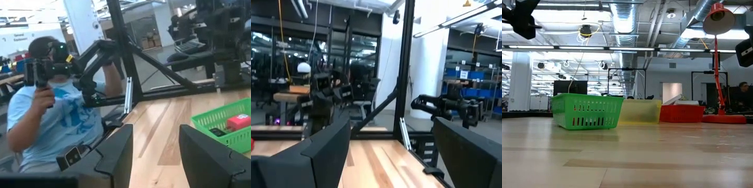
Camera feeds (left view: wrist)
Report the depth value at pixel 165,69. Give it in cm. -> 77.4 cm
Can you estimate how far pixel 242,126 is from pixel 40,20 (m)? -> 4.680 m
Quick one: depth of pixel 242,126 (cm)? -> 40.6 cm
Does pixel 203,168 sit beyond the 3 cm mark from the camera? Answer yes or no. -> Yes
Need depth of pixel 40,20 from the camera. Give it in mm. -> 4345 mm
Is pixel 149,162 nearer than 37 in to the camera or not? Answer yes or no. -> Yes
